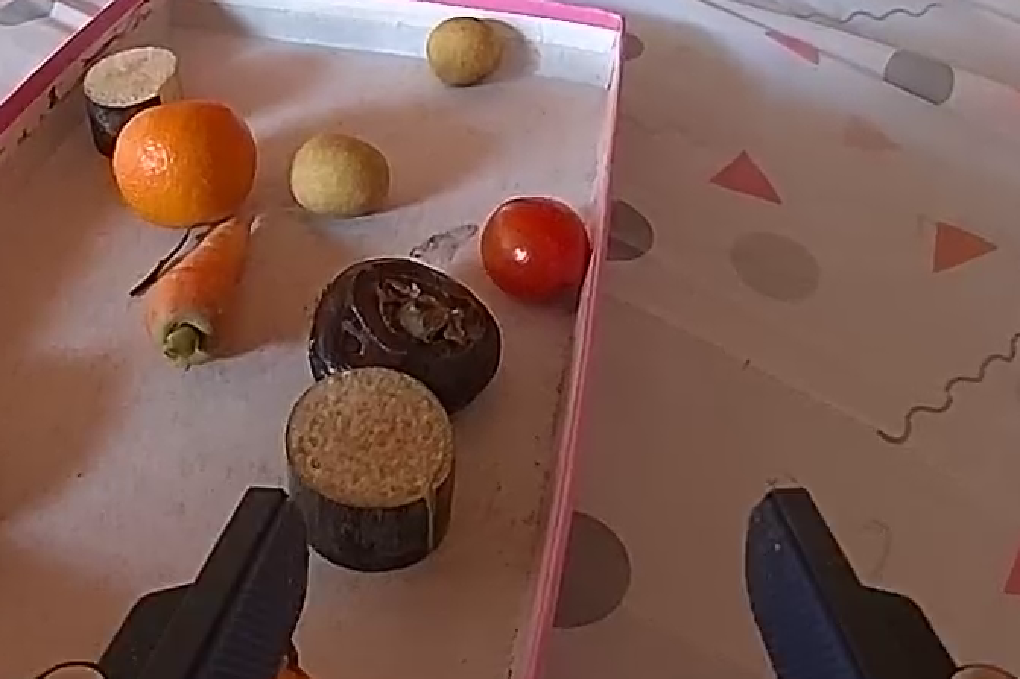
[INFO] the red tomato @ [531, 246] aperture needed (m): 0.029
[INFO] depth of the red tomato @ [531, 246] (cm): 24.5
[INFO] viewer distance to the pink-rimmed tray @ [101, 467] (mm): 200
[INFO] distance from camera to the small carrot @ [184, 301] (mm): 216
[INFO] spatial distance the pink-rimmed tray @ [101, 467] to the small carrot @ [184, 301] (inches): 1.8
